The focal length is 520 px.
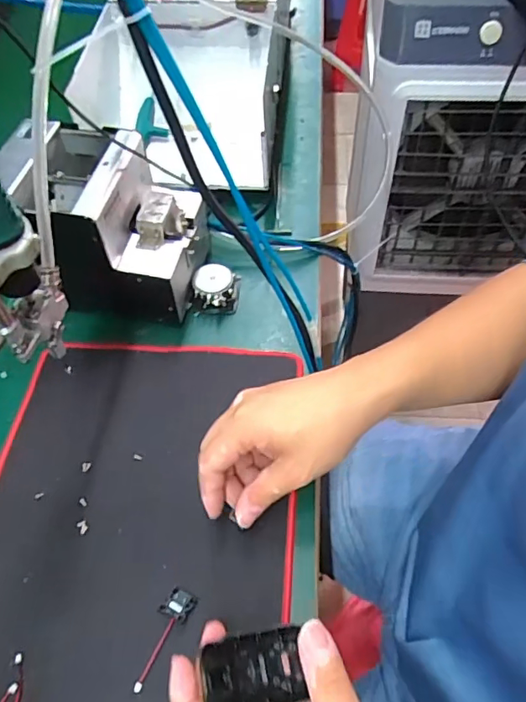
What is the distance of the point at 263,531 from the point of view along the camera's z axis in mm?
414

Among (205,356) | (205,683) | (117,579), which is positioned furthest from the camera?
(205,356)

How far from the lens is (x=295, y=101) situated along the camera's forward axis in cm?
76.3

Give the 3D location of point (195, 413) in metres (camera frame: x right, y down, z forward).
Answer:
(-0.063, 0.059, 0.491)

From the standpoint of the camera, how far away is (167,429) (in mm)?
484

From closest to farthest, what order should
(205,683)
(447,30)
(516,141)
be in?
(205,683) < (447,30) < (516,141)

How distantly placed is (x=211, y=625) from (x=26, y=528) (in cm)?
18.6

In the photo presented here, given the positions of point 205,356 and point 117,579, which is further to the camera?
point 205,356

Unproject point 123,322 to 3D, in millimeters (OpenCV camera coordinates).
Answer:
(-146, -30, 546)

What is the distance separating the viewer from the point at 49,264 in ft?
1.178

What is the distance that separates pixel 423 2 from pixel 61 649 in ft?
2.611

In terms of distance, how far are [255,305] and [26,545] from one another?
0.306 metres

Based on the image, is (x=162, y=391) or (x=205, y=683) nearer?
(x=205, y=683)

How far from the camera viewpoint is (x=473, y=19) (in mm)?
648

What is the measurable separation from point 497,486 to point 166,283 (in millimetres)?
330

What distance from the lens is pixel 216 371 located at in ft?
1.683

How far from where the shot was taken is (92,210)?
49.4 cm

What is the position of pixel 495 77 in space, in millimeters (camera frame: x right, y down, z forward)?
(305, -359, 685)

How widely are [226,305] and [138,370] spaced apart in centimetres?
11.8

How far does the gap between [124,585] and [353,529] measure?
26.6 cm

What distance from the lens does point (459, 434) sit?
1.951 feet

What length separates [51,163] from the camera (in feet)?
1.737
